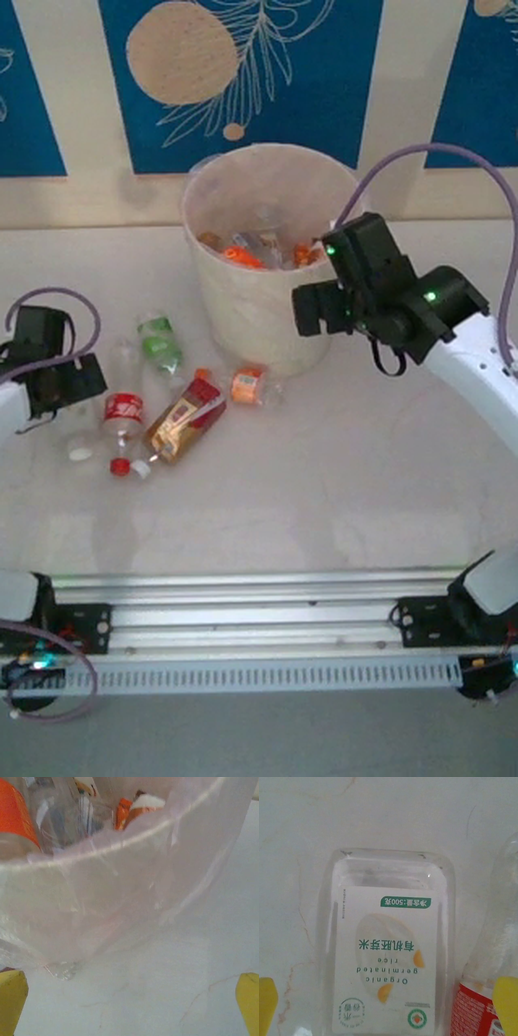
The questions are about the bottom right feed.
* **the white-labelled bottle seen at column 389, row 952 lateral offset relative to the gripper:** right: 3 mm
* **forward gap from the fingertips along the gripper's pointing direction to the white-labelled bottle seen at column 389, row 952:** 36 mm
